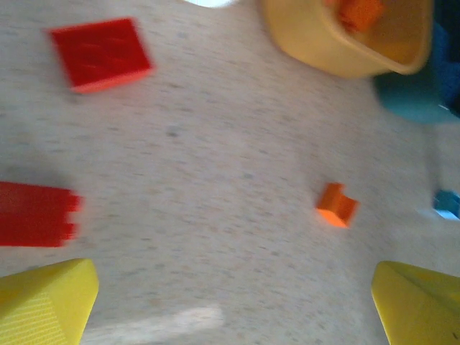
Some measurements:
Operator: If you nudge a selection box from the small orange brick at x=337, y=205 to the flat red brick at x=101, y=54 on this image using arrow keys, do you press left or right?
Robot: left
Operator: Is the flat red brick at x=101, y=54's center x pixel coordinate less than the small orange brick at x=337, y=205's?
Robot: yes
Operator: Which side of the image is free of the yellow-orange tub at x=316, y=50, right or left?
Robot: left
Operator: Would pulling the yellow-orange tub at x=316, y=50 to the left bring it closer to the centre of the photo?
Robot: yes
